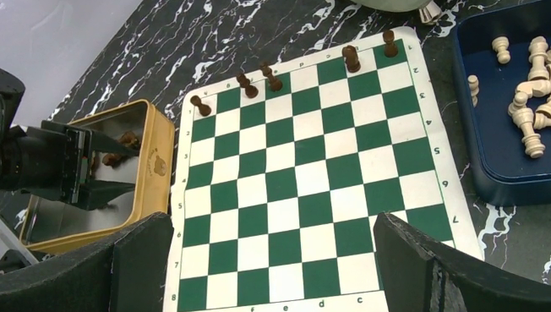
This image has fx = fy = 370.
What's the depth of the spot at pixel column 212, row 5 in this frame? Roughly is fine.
64 centimetres.
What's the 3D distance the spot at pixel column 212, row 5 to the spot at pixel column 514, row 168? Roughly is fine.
52 centimetres.
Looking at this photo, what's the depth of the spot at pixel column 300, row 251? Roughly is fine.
38 centimetres.
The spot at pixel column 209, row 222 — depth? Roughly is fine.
44 centimetres.
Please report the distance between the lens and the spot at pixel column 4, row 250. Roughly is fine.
56 centimetres.
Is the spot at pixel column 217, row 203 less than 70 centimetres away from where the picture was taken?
Yes.
